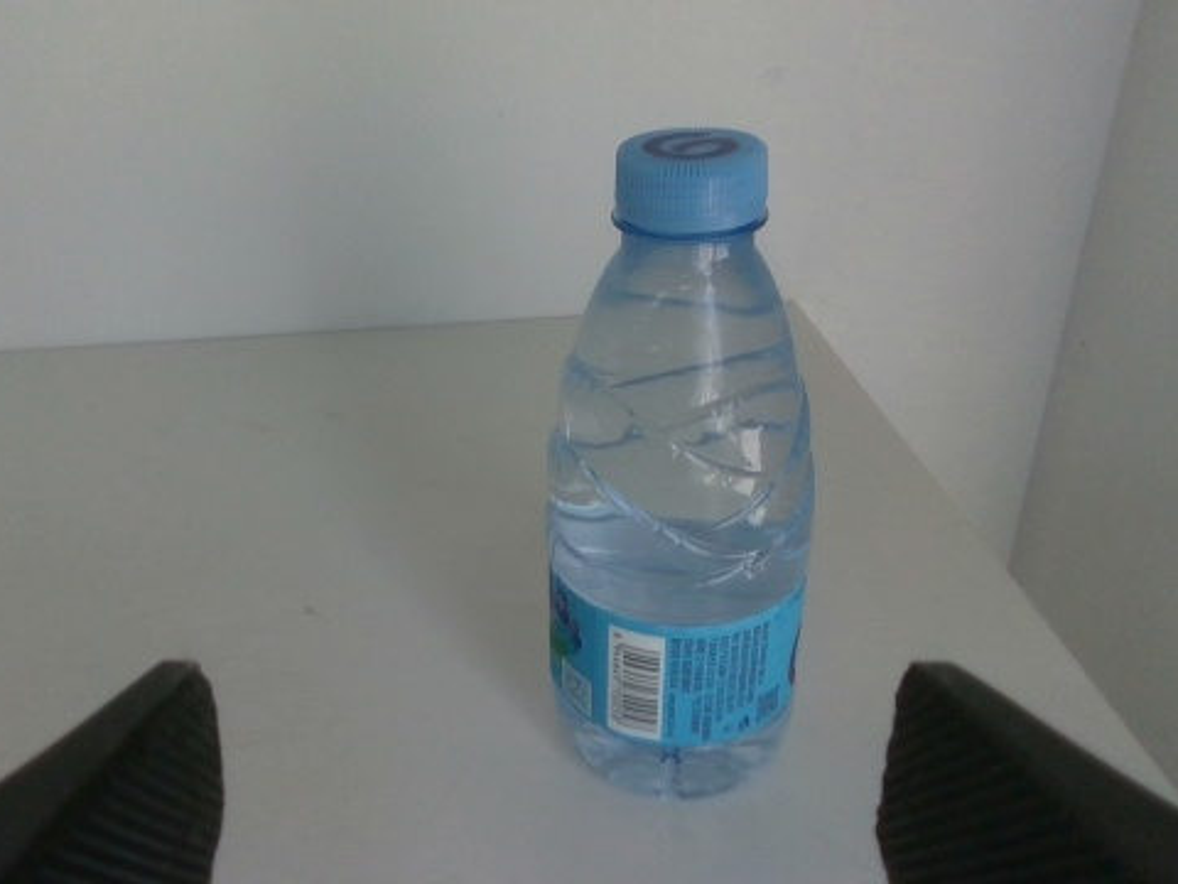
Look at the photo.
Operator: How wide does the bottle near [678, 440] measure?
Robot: roughly 6.1 cm
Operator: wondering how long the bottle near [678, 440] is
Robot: roughly 16.5 cm
